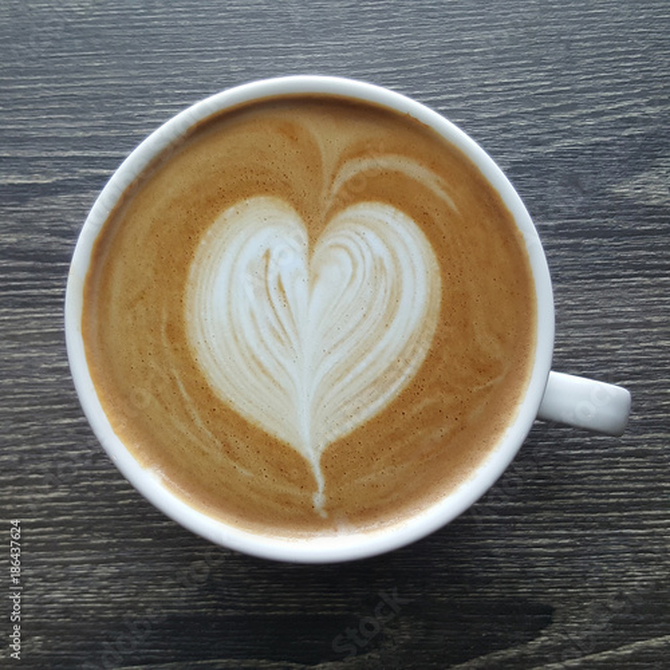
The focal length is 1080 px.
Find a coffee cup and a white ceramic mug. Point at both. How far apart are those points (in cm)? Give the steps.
Coffee cup: at (315, 322), depth: about 23.5 cm
White ceramic mug: at (532, 406), depth: about 23.5 cm
Gap across the image: about 5.1 cm
Depth gap = 23.5 - 23.5 = 0.0 cm
Total distance = sqrt(gap across the image^2 + depth gap^2) = sqrt(5.1^2 + 0.0^2) = 5.1 cm
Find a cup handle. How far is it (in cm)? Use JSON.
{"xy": [586, 404], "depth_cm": 23.8}
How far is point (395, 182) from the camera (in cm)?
23.6
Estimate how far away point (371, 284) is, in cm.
23.5
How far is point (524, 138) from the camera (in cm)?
26.9
